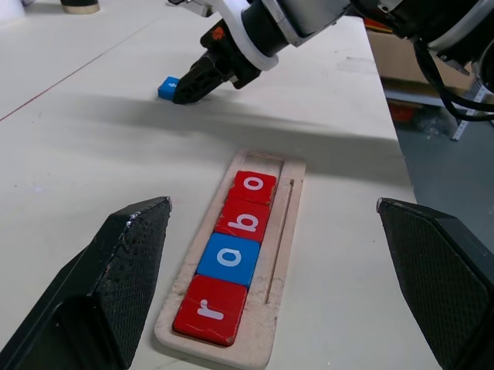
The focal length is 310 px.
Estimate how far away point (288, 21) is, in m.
0.251
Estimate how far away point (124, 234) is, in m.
0.069
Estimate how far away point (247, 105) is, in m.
0.343
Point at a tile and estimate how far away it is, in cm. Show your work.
Pixel: (228, 260)
Opposite edges: (205, 251), (255, 265)
Size in pixels = √((255 - 205)² + (265 - 251)²) = 52 px
Physical size ≈ 3.1 cm
Distance = focal length · physical size / size in pixels = 310 · 3.1 / 52 = 18.5 cm
